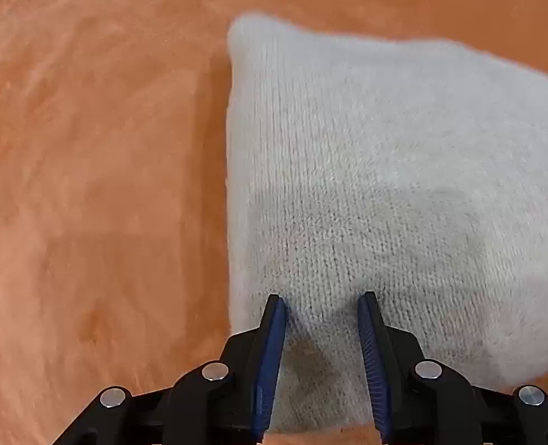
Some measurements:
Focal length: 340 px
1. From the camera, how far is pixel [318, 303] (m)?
0.132 metres
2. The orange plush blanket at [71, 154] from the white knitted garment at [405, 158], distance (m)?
0.253 metres
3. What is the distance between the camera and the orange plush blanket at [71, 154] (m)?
0.249 metres
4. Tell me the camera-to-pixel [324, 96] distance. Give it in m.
0.179 metres
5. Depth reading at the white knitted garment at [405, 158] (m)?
0.160 metres
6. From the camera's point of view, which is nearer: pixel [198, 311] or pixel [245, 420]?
pixel [245, 420]
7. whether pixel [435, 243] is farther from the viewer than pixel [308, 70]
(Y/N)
N
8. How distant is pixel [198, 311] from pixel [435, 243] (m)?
0.128 metres
